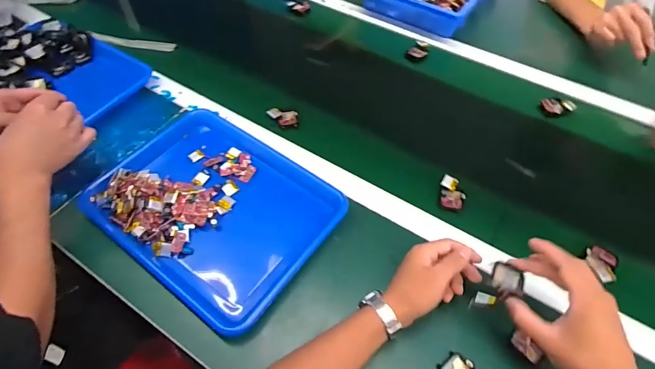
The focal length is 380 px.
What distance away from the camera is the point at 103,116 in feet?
2.120

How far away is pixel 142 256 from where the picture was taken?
0.510 meters

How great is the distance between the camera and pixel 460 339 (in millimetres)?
461

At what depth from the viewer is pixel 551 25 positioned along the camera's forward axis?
2.825ft

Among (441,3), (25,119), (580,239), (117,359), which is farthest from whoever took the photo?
(441,3)

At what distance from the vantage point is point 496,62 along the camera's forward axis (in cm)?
75.8

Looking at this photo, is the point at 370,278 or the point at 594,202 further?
the point at 594,202

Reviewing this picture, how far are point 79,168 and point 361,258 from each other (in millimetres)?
475

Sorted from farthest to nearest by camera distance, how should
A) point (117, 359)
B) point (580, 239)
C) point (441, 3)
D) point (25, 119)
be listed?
point (441, 3)
point (117, 359)
point (580, 239)
point (25, 119)

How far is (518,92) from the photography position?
73.4 cm

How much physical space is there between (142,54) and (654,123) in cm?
95.3

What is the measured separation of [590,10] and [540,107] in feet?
0.797

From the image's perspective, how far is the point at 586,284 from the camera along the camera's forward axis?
37.6 cm

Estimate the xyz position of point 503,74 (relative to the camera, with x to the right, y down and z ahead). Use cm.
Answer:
(34.7, -21.7, 74.6)

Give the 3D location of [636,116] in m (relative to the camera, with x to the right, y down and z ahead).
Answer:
(0.524, -0.115, 0.644)

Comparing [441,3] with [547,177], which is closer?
[441,3]

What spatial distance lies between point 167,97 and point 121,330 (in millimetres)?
427

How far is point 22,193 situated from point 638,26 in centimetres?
100.1

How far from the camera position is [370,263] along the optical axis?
0.536m

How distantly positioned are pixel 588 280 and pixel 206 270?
0.449m

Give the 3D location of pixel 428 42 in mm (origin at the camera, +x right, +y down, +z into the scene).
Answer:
(209, -294, 789)

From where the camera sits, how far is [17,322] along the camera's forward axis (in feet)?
1.339

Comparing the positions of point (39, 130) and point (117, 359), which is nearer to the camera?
point (39, 130)
